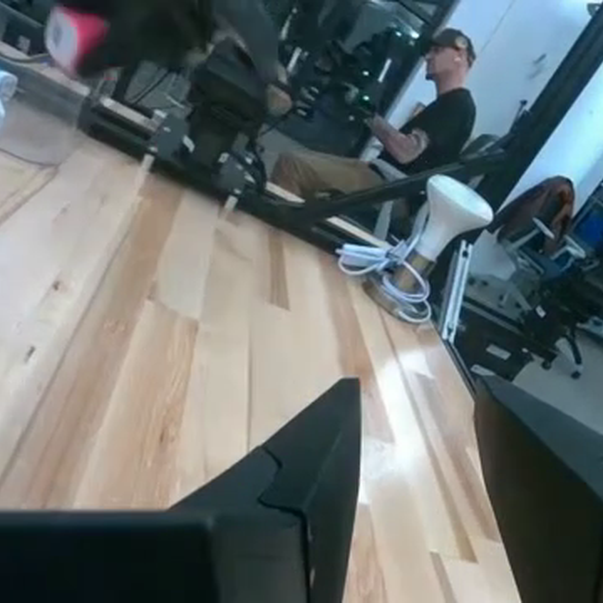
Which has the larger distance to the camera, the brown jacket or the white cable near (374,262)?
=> the brown jacket
